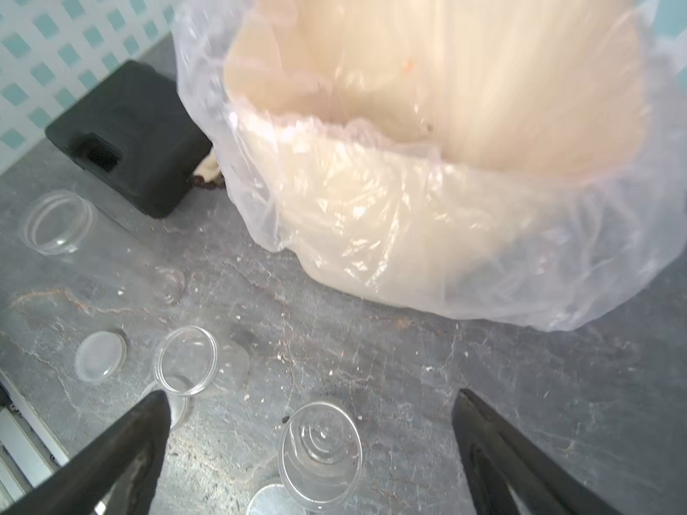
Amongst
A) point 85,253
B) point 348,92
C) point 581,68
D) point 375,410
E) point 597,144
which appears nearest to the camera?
point 597,144

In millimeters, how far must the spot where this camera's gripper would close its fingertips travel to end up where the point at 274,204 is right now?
107

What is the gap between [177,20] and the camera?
0.166m

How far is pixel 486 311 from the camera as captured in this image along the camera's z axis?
0.165 metres

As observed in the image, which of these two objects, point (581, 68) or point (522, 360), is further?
point (522, 360)

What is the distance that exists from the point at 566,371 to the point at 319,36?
16.48 inches

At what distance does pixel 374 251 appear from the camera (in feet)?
0.472

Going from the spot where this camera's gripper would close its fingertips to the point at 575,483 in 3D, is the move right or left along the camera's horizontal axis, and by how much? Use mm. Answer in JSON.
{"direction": "right", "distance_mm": 55}

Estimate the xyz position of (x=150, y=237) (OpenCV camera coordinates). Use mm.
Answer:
(-289, -28, 399)

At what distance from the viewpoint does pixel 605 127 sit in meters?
0.148

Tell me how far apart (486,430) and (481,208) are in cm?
8.1

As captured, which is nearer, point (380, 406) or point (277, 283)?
point (380, 406)

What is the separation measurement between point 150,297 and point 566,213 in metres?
0.432

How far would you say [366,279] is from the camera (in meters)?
0.154

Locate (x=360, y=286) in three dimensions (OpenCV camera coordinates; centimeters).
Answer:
(0.8, 1.4, 16.0)

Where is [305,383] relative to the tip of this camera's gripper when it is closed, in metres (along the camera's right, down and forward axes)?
(-0.036, 0.089, 0.243)

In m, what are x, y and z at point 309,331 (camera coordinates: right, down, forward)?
(-0.045, 0.086, 0.361)

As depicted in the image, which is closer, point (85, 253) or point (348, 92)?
point (85, 253)

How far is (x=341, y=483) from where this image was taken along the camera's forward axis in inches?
12.09

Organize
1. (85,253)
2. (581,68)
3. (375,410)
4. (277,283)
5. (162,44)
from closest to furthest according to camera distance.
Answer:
1. (581,68)
2. (85,253)
3. (375,410)
4. (277,283)
5. (162,44)

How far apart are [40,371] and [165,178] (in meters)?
0.277

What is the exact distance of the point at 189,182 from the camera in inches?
16.31

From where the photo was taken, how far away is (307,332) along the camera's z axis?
361 millimetres

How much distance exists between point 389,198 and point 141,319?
1.239 ft

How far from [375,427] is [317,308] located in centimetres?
14.0

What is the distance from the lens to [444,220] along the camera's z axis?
134 mm

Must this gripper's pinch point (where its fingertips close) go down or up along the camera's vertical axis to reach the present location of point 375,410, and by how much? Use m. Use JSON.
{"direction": "down", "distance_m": 0.112}
